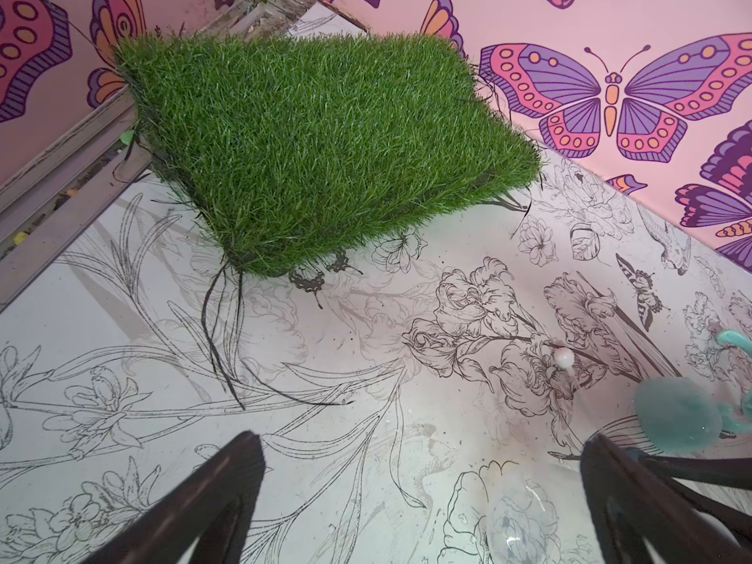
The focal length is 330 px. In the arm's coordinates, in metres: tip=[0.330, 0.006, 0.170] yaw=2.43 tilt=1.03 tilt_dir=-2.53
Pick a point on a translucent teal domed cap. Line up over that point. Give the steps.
Translucent teal domed cap: at (676, 419)
Going straight down, the gripper lands at: (336, 457)
Gap right in the picture ≈ 0.311 m
Gap up in the picture ≈ 0.028 m
Picture right, in the arm's axes = (cos(yaw), sin(yaw)) = (cos(2.43), sin(2.43)) = (-0.757, 0.653)
Picture up, in the arm's axes = (-sin(yaw), cos(yaw)) = (-0.653, -0.757)
Move = gap right × picture right + gap up × picture up = 0.311 × (-0.757, 0.653) + 0.028 × (-0.653, -0.757) = (-0.254, 0.182) m
Goal = tip + move = (0.330, 0.006) + (-0.254, 0.182) = (0.076, 0.188) m
Distance to move = √((-0.254)² + 0.182²) = 0.312 m
Lined up before the move (within 0.02 m)? 0.312 ≥ 0.02, so no
